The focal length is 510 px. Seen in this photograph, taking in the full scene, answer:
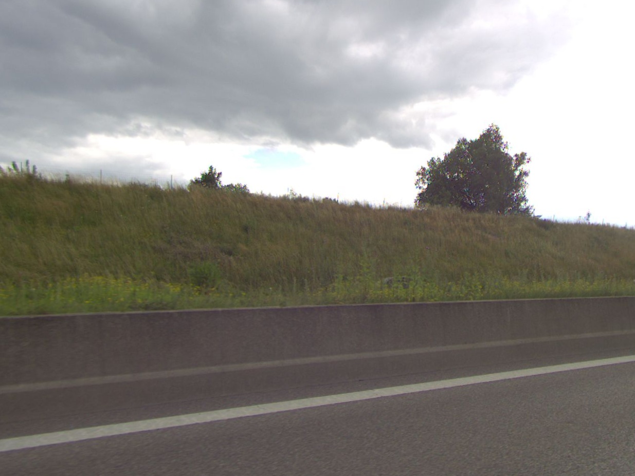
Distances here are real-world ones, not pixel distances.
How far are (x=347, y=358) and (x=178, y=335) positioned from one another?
209cm

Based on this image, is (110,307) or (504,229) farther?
(504,229)

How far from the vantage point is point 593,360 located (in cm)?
736

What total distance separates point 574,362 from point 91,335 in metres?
6.45

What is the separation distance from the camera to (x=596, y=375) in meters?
6.41

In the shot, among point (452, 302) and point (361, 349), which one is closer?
point (361, 349)

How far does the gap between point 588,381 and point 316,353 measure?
11.2 feet

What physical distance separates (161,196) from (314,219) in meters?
13.0

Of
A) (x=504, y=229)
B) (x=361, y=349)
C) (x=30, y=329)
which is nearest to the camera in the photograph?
(x=30, y=329)

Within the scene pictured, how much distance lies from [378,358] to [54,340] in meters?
3.70

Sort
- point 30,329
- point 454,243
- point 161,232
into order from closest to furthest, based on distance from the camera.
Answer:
point 30,329, point 161,232, point 454,243

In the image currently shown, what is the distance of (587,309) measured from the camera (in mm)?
8750

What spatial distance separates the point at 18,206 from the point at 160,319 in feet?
116

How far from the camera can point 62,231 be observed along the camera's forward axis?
3429 centimetres

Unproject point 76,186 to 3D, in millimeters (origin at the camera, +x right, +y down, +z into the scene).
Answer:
(-18176, -3714, 39807)

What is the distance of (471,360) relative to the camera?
7.20 metres

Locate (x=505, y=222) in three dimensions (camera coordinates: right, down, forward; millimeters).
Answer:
(22133, -1722, 58423)

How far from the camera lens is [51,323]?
4997 mm

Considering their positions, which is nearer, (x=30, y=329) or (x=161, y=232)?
(x=30, y=329)

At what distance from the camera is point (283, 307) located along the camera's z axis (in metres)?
6.06

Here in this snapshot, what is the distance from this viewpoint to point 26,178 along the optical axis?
127 feet

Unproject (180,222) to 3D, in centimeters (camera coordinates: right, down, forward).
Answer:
(-1039, -108, 3948)

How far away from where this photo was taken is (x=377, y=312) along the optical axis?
6692 mm
